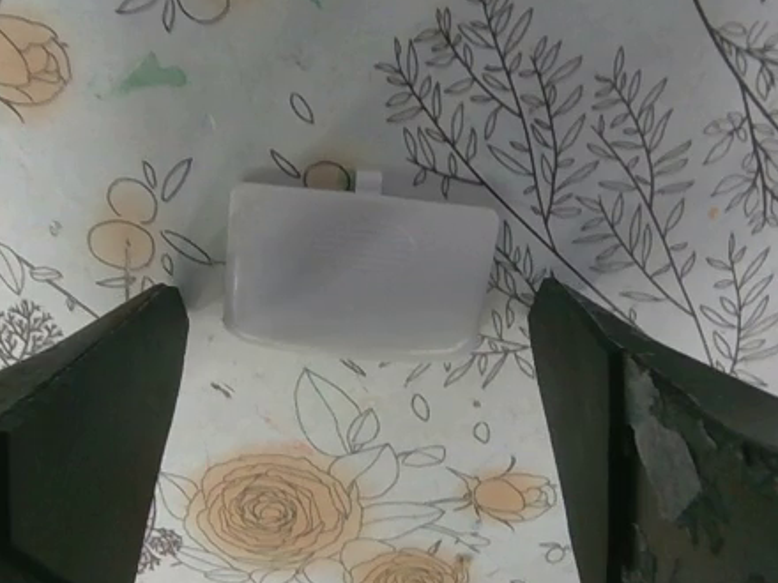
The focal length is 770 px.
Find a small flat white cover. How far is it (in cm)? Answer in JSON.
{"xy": [361, 265], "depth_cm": 14.3}
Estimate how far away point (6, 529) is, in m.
0.076
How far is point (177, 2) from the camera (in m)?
0.125
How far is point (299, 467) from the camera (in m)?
0.173
